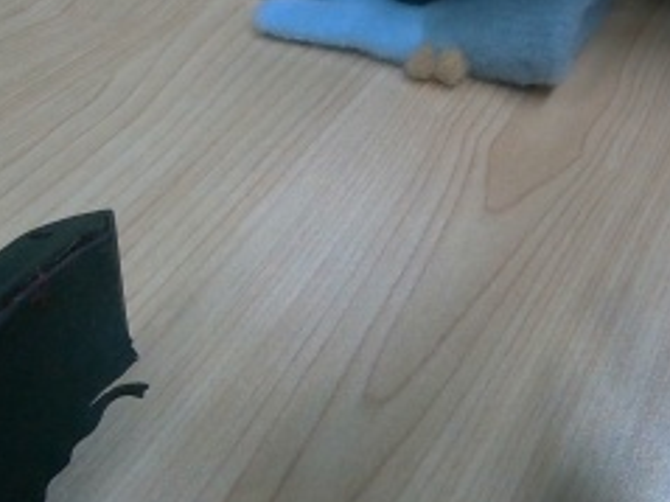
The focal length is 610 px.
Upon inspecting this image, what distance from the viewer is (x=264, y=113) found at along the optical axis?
0.596 feet

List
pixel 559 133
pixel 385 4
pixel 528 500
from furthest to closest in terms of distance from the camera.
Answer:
pixel 385 4 > pixel 559 133 > pixel 528 500

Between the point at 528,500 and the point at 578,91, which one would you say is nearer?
the point at 528,500

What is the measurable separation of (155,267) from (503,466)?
9.1 centimetres

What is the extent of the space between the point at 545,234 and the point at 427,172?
0.035 meters

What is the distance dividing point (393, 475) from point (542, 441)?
0.097ft

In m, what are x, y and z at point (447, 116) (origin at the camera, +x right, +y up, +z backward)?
(0.033, 0.040, -0.175)

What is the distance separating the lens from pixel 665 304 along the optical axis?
0.440 feet

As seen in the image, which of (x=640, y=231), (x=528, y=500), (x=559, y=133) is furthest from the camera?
(x=559, y=133)

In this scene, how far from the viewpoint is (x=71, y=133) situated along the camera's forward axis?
18.3cm

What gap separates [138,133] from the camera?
0.181 m

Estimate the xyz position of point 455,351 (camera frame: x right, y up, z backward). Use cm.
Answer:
(2.6, -2.2, -13.1)

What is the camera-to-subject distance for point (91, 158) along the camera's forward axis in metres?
0.176

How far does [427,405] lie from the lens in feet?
0.410

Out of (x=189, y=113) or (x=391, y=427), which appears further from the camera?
(x=189, y=113)

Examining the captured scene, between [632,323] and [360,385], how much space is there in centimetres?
6.1

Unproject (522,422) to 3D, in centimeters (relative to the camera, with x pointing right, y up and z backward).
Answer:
(3.7, -3.4, -12.1)

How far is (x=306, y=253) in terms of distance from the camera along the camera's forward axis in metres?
0.150

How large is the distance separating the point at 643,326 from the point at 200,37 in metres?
0.165

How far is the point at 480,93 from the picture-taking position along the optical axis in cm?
18.0

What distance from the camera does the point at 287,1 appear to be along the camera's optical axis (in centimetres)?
20.6

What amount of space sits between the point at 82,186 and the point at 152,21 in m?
0.081

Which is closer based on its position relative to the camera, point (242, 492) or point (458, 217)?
point (242, 492)
